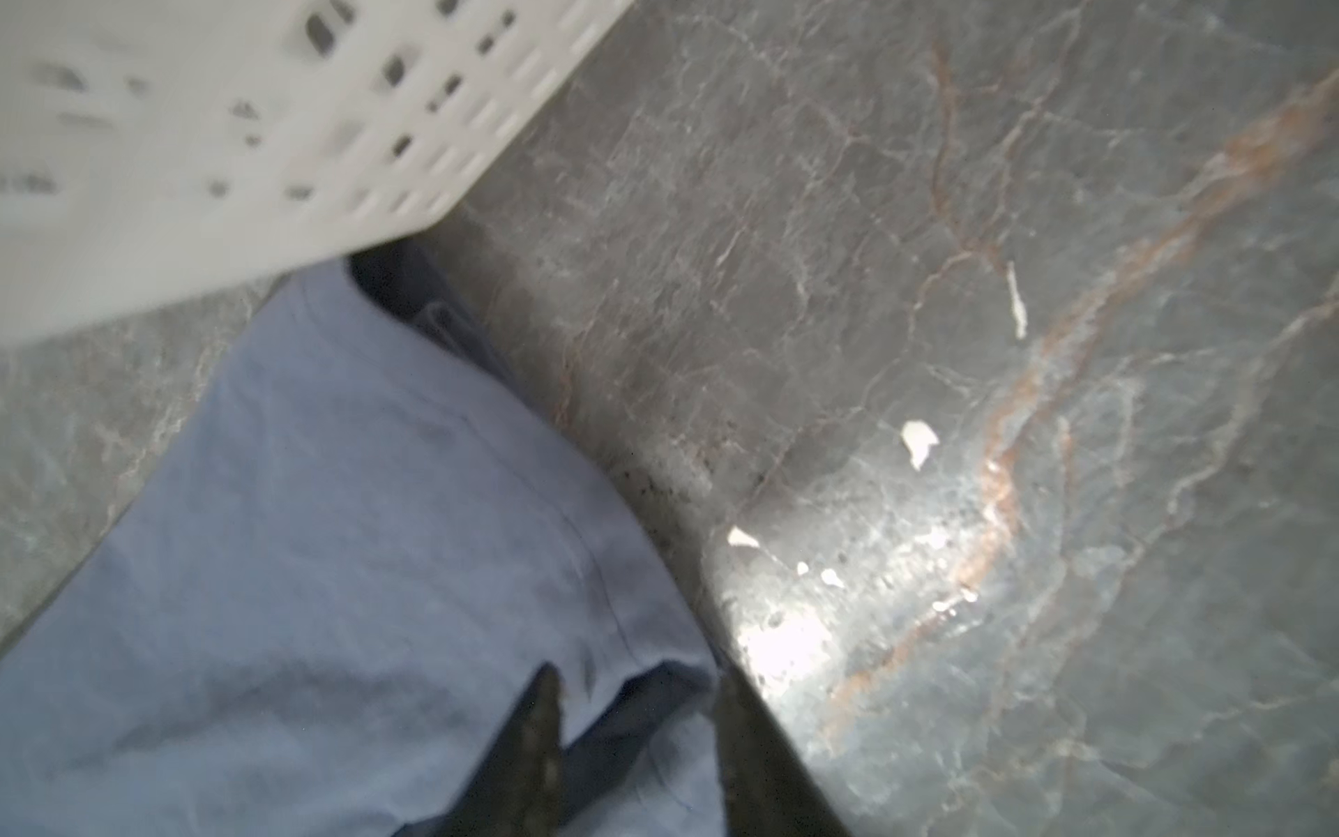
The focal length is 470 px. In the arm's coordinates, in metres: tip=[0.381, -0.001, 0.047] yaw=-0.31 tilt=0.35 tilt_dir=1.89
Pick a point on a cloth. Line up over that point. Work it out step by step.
Cloth: pixel (160, 681)
Going straight down, the gripper lands at: (669, 587)
Gap right in the picture ≈ -0.175 m
Gap up in the picture ≈ -0.047 m
Picture right, in the arm's axes = (cos(yaw), sin(yaw)) = (cos(-0.31), sin(-0.31)) = (0.952, -0.305)
Picture up, in the arm's axes = (-sin(yaw), cos(yaw)) = (0.305, 0.952)
Move = gap right * picture right + gap up * picture up = -0.175 * (0.952, -0.305) + (-0.047) * (0.305, 0.952) = (-0.181, 0.009) m
New position = tip + move = (0.381, -0.001) + (-0.181, 0.009) = (0.200, 0.008) m
Length of the move = sqrt((-0.181)^2 + 0.009^2) = 0.181 m
Lined up before the move (within 0.02 m)? 0.181 >= 0.02, so no
